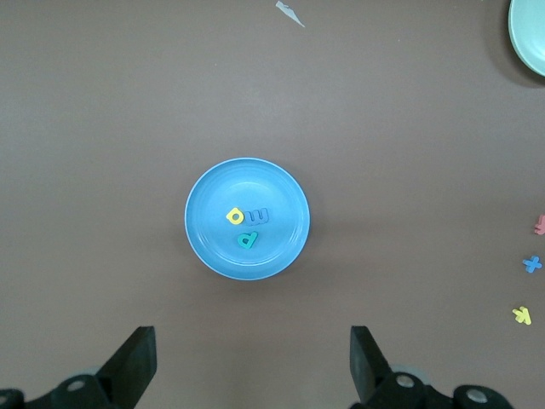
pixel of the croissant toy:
not in this picture
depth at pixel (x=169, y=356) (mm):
579
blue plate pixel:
(x=204, y=247)
